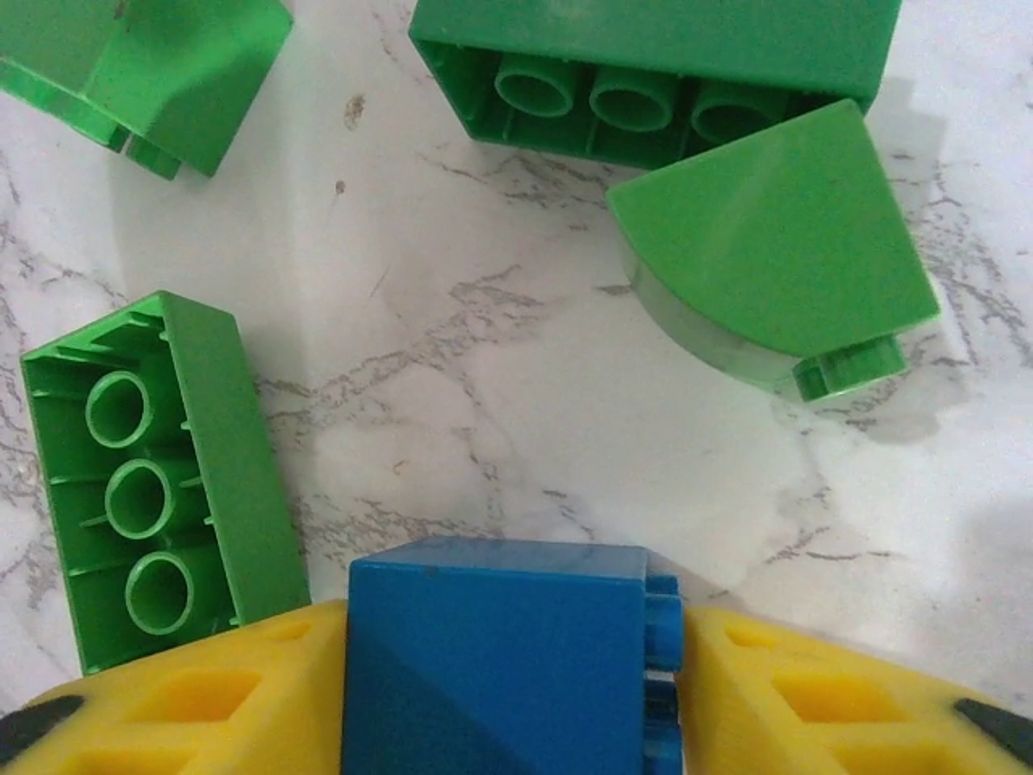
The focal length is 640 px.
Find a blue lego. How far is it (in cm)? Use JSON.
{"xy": [494, 638], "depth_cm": 7.9}
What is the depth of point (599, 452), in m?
0.11
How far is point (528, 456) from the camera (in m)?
0.11
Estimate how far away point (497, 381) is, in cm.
11.5
